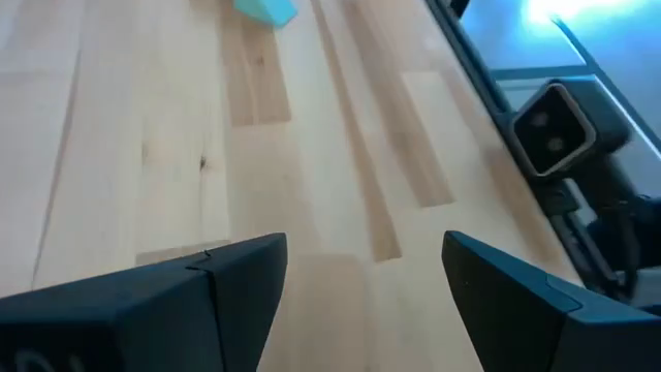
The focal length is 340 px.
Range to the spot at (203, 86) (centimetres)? Roughly 22.6 centimetres.
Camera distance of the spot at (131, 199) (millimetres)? 180 millimetres from the camera.
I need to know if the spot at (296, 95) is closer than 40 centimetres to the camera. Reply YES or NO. YES
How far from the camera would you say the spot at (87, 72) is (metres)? 0.219 metres.
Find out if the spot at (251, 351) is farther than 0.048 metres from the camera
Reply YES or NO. YES
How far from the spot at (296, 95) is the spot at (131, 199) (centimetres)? I'd say 12.1 centimetres.
